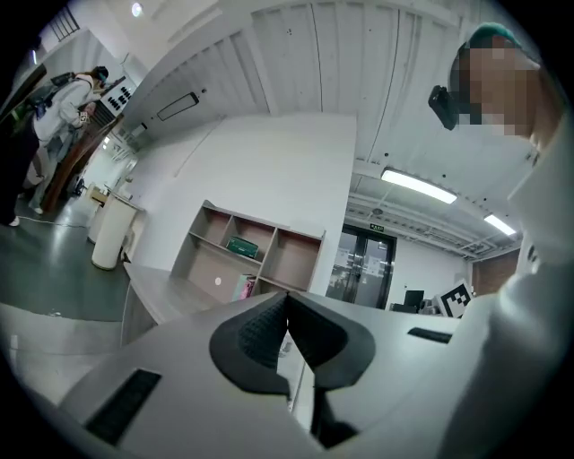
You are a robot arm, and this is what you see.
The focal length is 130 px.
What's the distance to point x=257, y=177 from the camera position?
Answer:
Somewhere near 1084 mm.
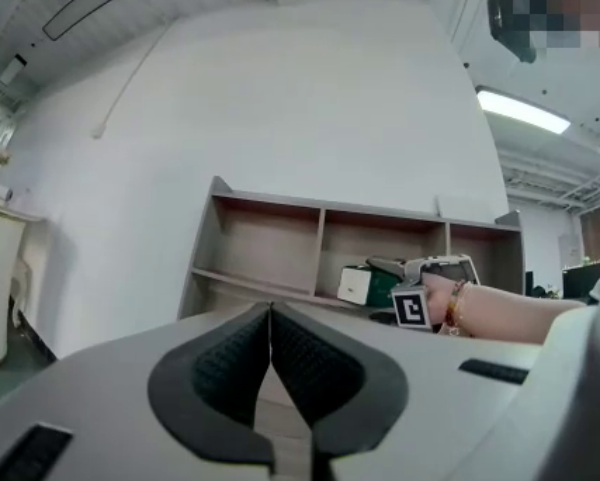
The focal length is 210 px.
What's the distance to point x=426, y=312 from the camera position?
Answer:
Somewhere near 257 mm.
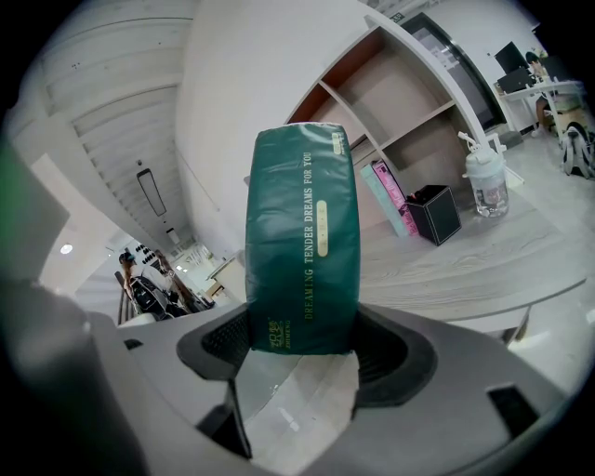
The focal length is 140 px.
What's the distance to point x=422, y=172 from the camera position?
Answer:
Somewhere near 382 mm.
